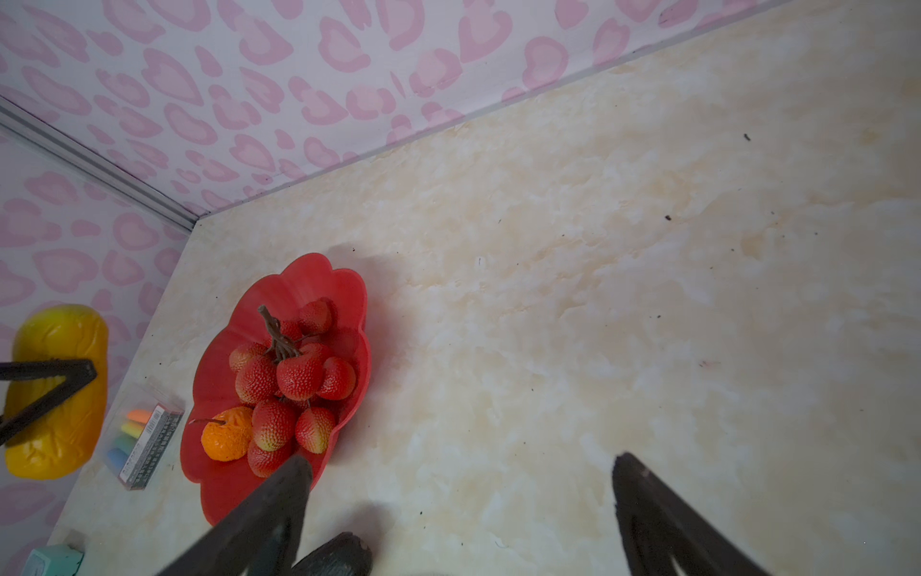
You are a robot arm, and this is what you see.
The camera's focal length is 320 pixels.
Q: Please estimate how far the orange at column 225, row 438 lies ahead of the gripper tips along its pointing axis. A rough figure will do. Tell me briefly.
A: About 17 centimeters.
Q: Checking alignment with the orange at column 225, row 438: does the arm go left or right? Tell me briefly.
A: Confirmed: left.
Q: Should the hand be moved left or right to match up with the fruit bowl at column 308, row 281? Tell me briefly.
A: Easy: left.
Q: Please tell me the depth of the fruit bowl at column 308, row 281 as seen from the camera. A rough figure will do. Tell me briefly.
A: 38 centimeters from the camera.
